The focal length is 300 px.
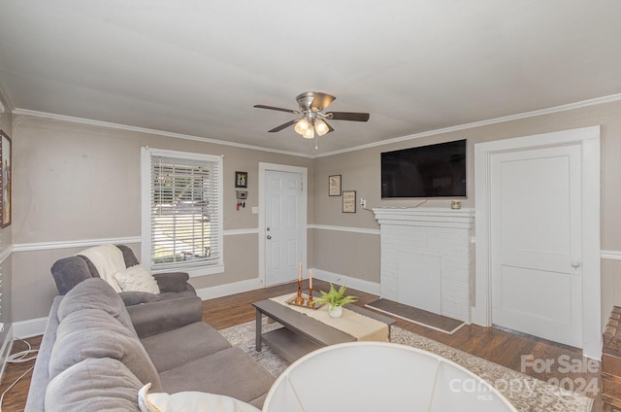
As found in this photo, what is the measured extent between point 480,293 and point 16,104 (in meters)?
5.25

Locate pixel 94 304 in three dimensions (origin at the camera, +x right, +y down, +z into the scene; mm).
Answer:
(-1038, 473, 1442)

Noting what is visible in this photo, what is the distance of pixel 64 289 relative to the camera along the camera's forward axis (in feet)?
7.52

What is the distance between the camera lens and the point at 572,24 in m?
1.63

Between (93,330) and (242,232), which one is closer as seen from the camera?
(93,330)

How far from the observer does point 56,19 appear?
1609 mm

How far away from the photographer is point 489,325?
345 cm

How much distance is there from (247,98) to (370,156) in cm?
247

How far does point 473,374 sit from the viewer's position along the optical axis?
0.32 meters

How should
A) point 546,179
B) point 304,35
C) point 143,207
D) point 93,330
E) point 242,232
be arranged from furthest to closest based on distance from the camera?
point 242,232 → point 143,207 → point 546,179 → point 304,35 → point 93,330

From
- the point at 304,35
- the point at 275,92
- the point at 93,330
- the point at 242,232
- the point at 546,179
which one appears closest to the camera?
the point at 93,330

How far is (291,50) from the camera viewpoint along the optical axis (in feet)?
6.27

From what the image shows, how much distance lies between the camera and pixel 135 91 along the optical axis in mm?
2572

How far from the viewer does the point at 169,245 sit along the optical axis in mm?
4031

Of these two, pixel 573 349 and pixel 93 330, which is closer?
pixel 93 330

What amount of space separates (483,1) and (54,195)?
4.13 metres

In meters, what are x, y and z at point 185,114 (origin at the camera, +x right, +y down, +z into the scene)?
(-1.33, -0.98, 3.20)

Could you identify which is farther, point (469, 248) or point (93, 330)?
point (469, 248)

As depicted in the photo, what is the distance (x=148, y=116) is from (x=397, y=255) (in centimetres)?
359

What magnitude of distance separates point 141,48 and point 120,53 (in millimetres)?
182

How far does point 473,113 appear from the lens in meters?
3.15

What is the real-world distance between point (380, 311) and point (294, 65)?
3108mm

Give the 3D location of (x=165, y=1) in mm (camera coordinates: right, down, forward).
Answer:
(-708, -997, 1464)
